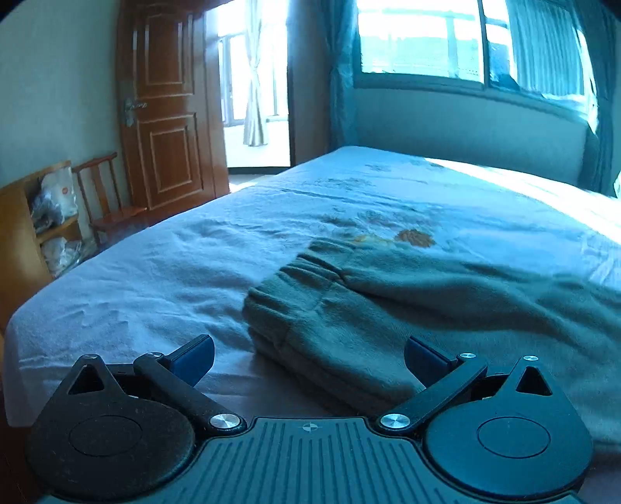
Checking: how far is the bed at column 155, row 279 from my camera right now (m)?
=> Around 0.291 m
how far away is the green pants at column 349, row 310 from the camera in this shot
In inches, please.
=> Around 7.8 in
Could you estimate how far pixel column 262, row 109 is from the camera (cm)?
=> Around 320.7 cm
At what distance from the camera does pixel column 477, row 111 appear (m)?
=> Around 1.291 m
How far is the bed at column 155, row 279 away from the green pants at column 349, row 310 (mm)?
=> Around 221 mm
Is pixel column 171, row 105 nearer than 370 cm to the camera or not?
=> Yes
